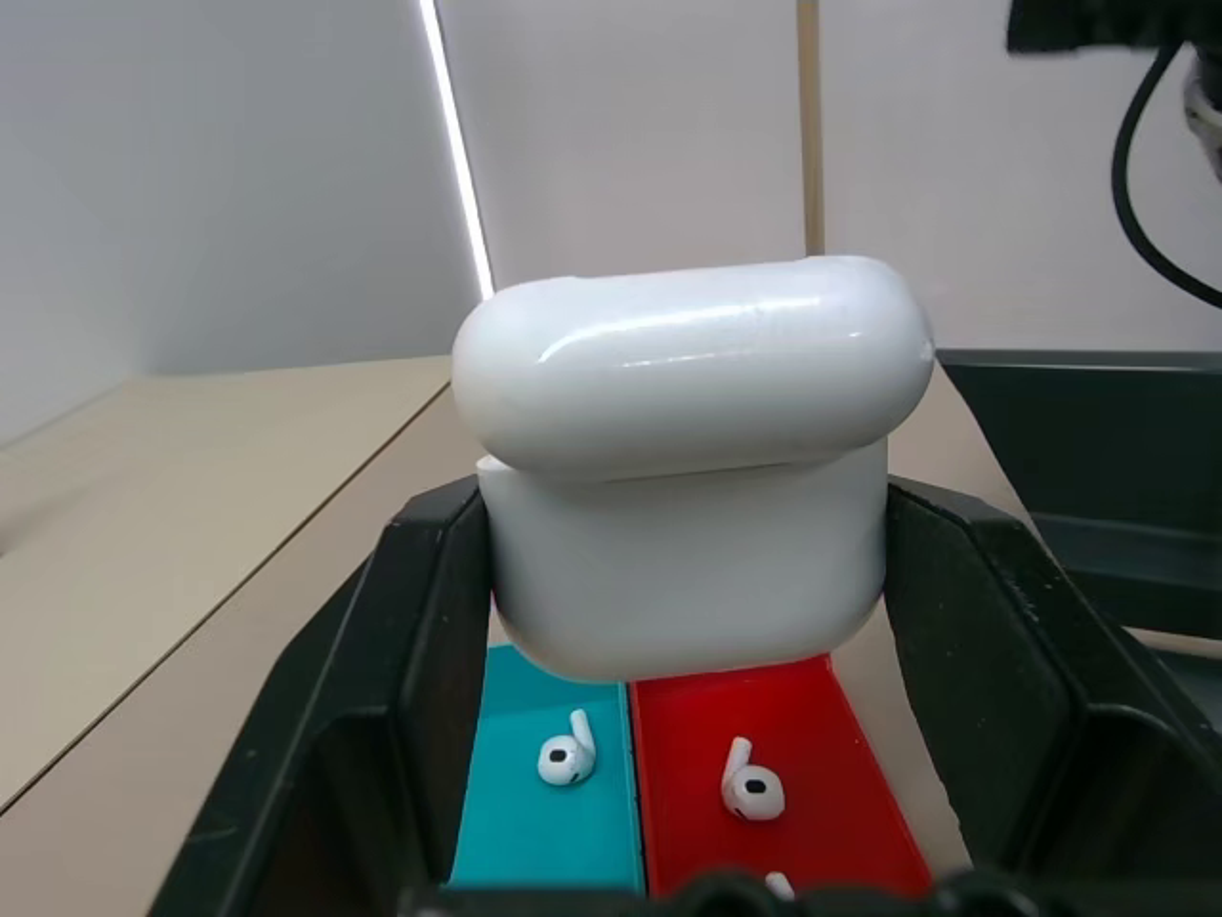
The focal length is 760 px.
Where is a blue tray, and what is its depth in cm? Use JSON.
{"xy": [537, 812], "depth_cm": 23.0}
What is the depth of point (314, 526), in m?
0.444
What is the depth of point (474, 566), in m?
0.089
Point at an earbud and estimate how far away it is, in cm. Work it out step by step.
Location: (566, 755)
Edges: (543, 746), (594, 746)
Size in pixels = 594 - 543 = 51 px
Real size ≈ 1.7 cm
Depth = focal length × real size / size in pixels = 760 × 1.7 / 51 = 25.3 cm
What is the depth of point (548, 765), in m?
0.238
